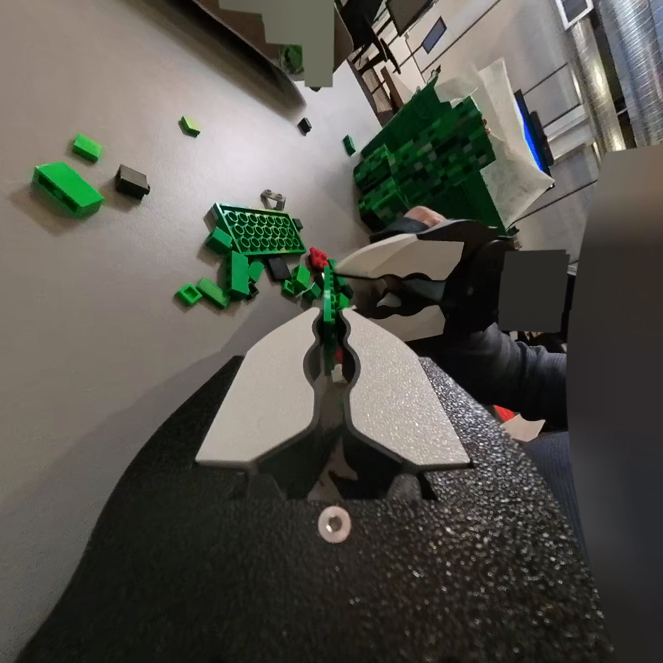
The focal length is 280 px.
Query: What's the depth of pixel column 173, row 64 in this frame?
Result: 17.6 cm
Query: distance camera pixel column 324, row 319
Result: 12.7 cm
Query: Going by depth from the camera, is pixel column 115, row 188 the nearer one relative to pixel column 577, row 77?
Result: Yes
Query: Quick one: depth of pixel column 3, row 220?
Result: 8.8 cm
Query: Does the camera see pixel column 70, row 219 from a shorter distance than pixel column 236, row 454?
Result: No
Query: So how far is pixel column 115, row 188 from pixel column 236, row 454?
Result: 12.6 cm
